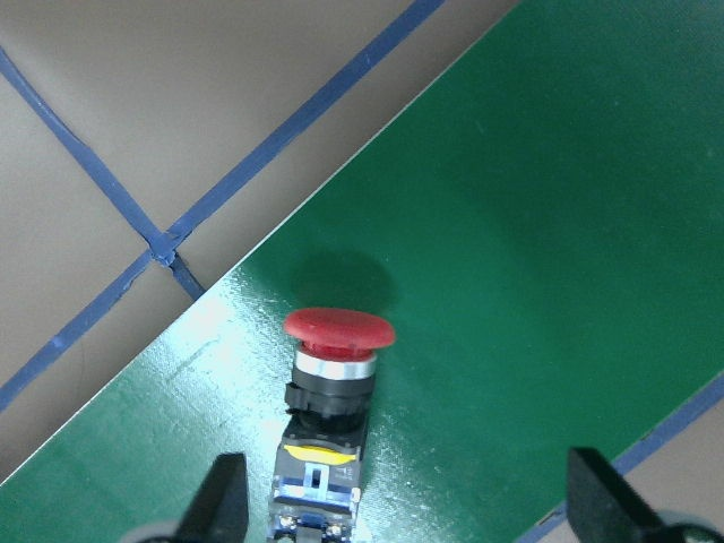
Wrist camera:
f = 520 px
Q: What's the end-to-end length of the red-capped button? Measure in centimeters.
A: Roughly 3.8 cm.
Q: How wide does the hand have to open to take the red-capped button? Measure in centimeters.
A: Roughly 1.9 cm.
Q: Let me know the depth of the red-capped button. Measure in centimeters.
A: Roughly 18.4 cm.
